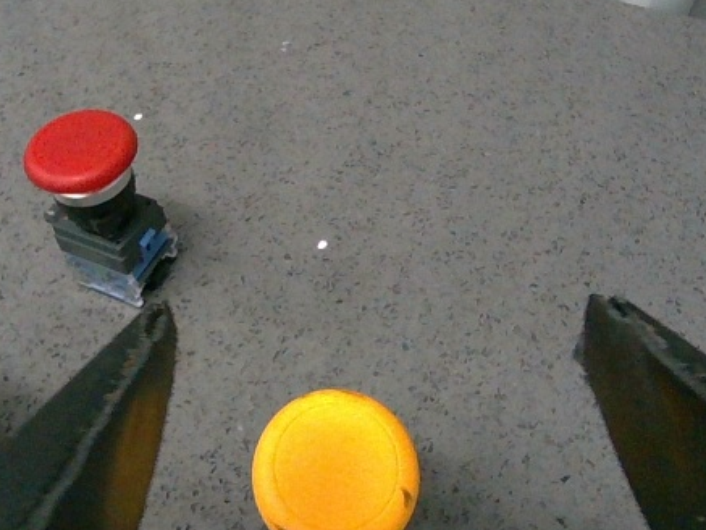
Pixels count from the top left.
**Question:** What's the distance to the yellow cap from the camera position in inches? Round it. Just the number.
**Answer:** 6

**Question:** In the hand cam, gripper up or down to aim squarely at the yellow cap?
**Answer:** down

